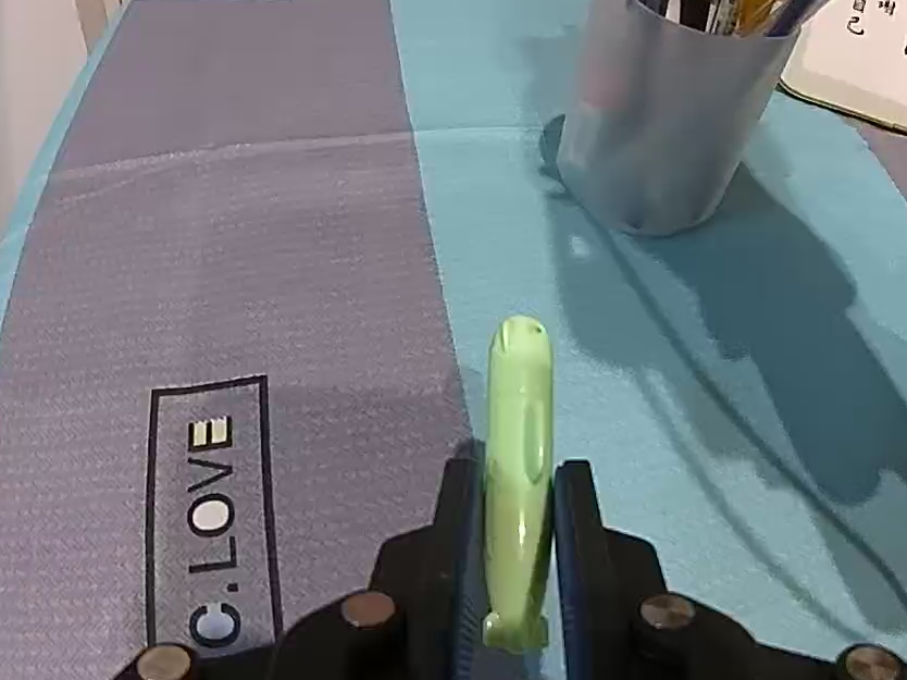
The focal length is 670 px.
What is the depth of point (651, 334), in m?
0.23
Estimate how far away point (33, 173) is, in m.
0.23
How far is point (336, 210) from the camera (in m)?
0.25
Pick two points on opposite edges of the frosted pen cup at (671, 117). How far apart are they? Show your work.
Physical span ≈ 6.9 cm
Endpoints: (576, 75), (743, 150)
Span in the image = √((743 − 576)² + (150 − 75)²) = 183 px
